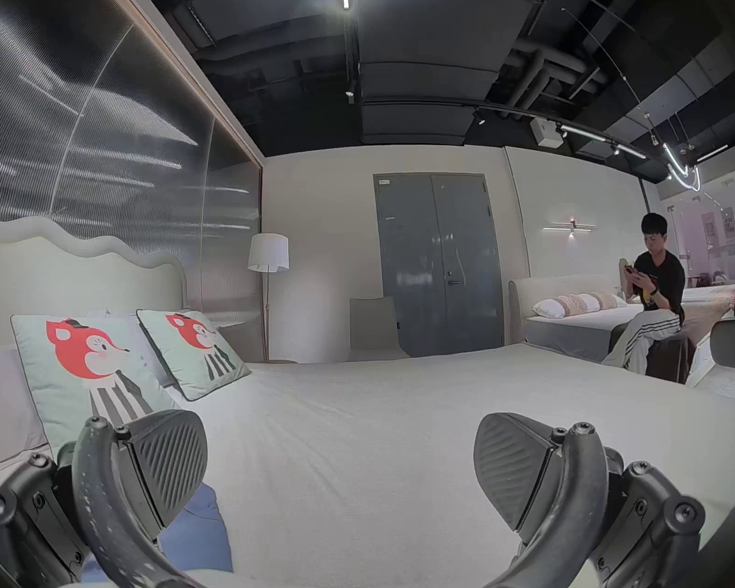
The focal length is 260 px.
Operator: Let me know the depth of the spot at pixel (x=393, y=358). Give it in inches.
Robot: I'd say 69.8 inches.
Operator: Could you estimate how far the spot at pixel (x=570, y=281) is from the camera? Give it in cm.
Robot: Depth: 276.5 centimeters.
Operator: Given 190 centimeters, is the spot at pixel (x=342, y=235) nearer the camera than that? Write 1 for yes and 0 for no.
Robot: 0
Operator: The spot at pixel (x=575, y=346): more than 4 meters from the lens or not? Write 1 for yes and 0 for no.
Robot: 0
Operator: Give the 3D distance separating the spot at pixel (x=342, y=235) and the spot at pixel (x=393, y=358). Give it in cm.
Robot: Estimated: 167.1 centimeters.
